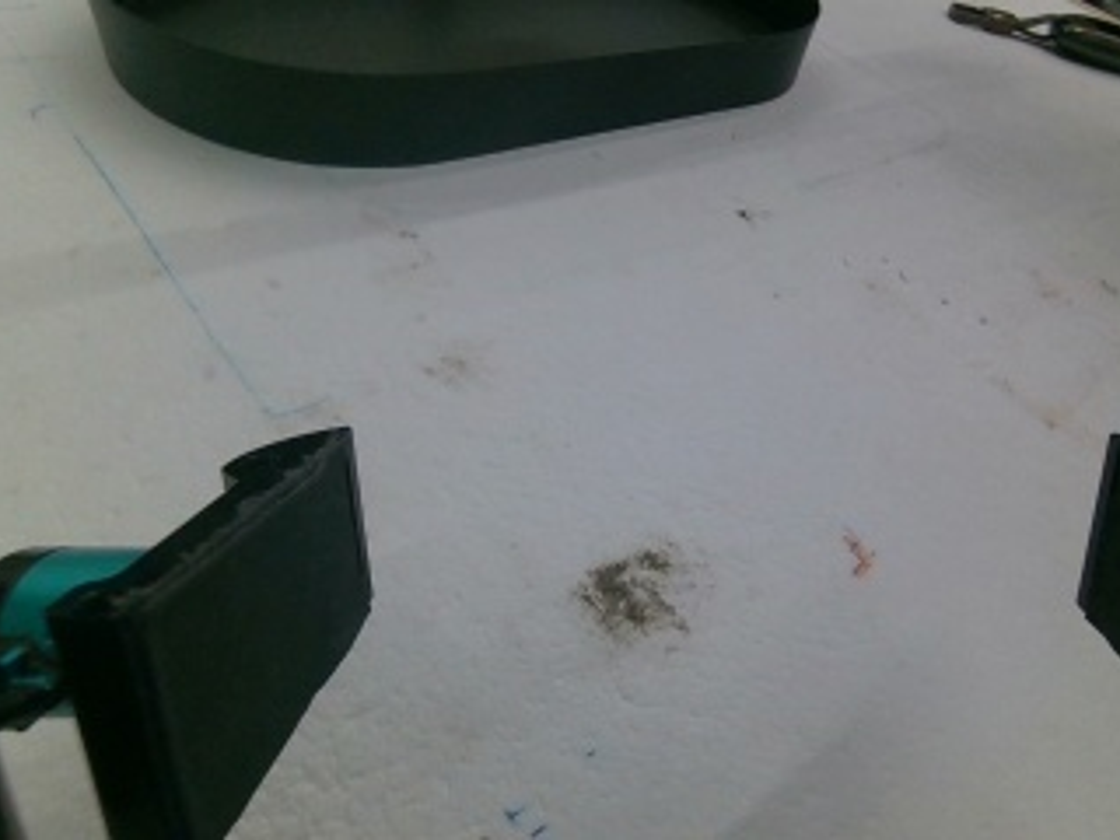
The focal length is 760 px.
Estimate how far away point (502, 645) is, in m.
0.149
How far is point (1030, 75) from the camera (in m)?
0.479
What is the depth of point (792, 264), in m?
0.265
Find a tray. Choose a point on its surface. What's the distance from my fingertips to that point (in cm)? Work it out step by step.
Where the fingertips would meet: pixel (712, 470), depth ~ 11.4 cm
Tray: pixel (344, 82), depth ~ 22.5 cm
Forward = object depth - fingertip depth = 22.5 - 11.4 = 11.1 cm
Right of the fingertips ~ -10.0 cm
Down from the fingertips ~ -10.8 cm
Straight-line distance = sqrt(forward**2 + right**2 + down**2) = sqrt(11.1**2 + (-10.0)**2 + (-10.8)**2) = 18.4 cm
